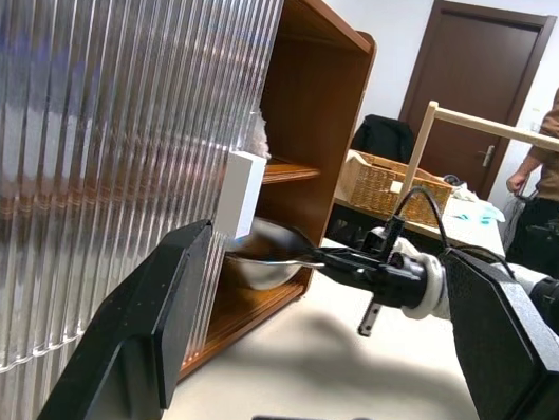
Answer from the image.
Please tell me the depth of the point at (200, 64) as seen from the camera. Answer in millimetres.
Depth: 225 mm.
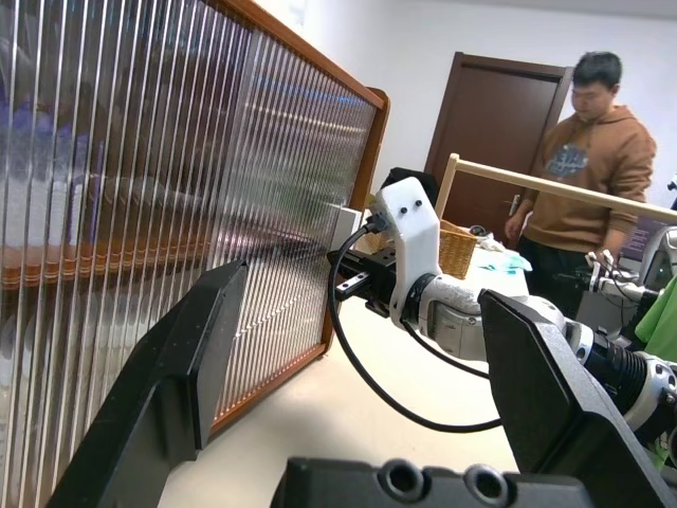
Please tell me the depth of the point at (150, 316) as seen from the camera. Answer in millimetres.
Depth: 223 mm.
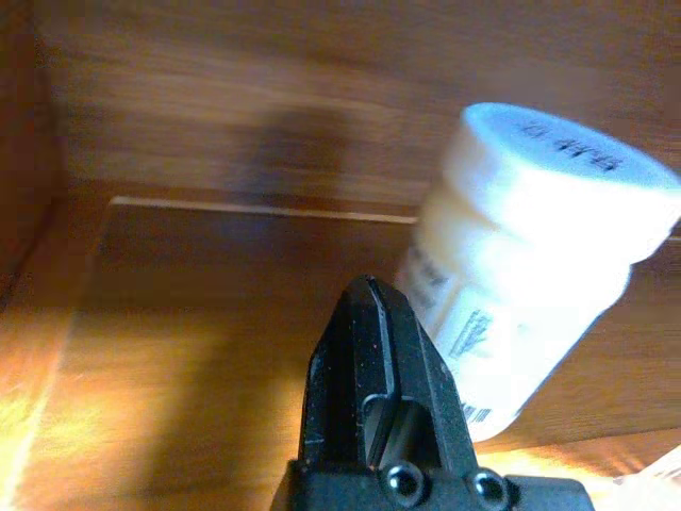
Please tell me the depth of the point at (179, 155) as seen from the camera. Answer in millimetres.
Depth: 200 mm.
